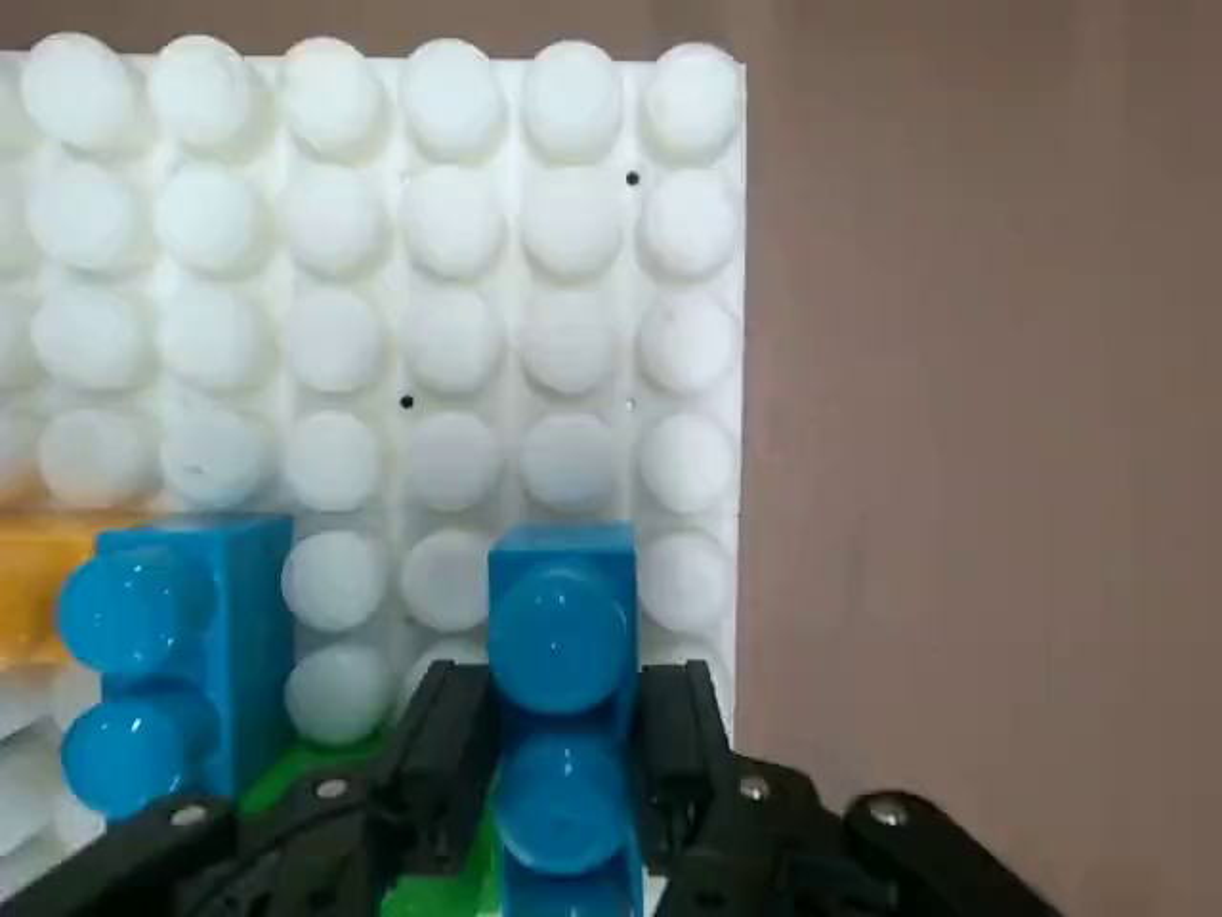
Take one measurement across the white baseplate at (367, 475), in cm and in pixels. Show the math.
Real size ≈ 17.8 cm
Edges: (364, 733), (373, 60)
Size in the image = sqrt((373 - 364)^2 + (733 - 60)^2) = 673 px
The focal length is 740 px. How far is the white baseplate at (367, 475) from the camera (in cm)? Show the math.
Distance from the camera = focal length * real size / size in the image = 740 * 17.8 / 673 = 19.6 cm
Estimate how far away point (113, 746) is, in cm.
15.6
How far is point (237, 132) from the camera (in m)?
0.189
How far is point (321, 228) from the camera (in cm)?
18.9
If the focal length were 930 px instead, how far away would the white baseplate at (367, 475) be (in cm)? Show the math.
Distance from the camera = focal length * real size / size in the image = 930 * 17.8 / 673 = 24.6 cm
